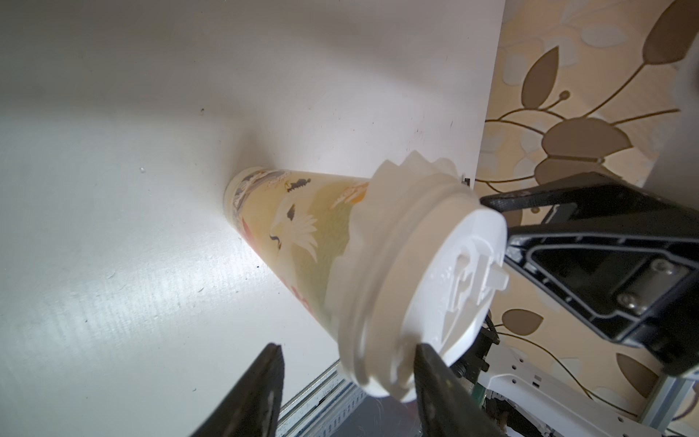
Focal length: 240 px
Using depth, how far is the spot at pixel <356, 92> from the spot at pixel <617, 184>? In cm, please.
around 22.3 centimetres
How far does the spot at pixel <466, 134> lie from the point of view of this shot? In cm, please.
around 49.1 centimetres
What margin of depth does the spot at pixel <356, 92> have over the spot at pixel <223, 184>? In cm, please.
around 7.3 centimetres
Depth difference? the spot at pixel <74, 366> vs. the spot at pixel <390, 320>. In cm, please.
around 7.2 centimetres
